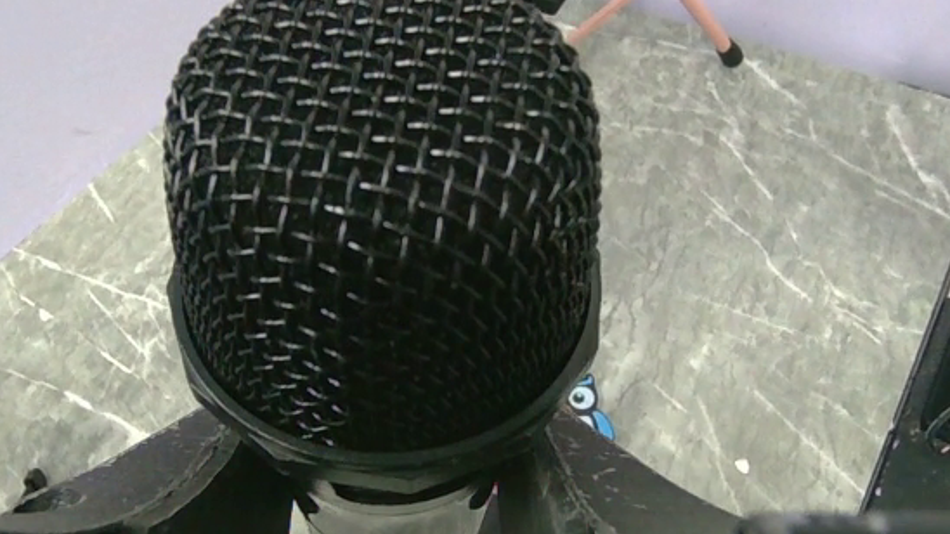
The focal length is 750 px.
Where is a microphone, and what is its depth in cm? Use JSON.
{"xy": [383, 136], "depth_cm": 6.4}
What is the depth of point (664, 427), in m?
0.521
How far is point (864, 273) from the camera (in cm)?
57.6
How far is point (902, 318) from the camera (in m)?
0.550
